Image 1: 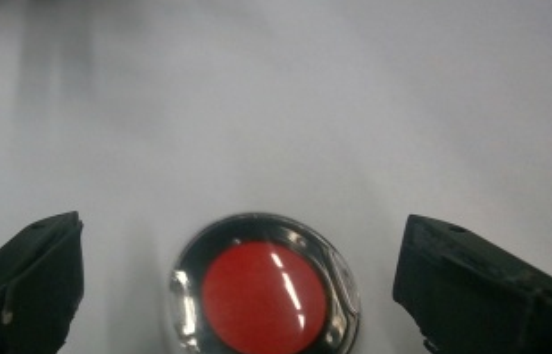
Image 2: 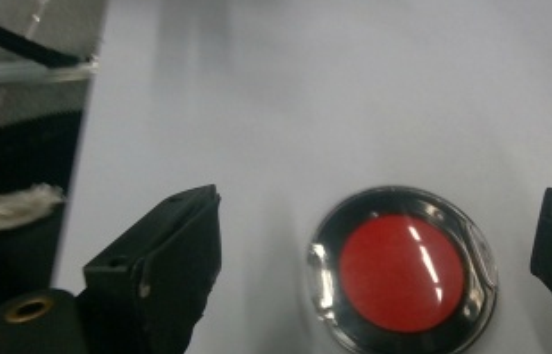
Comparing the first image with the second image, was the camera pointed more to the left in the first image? no
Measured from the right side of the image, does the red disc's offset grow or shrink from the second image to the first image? grow
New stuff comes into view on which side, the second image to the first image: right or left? right
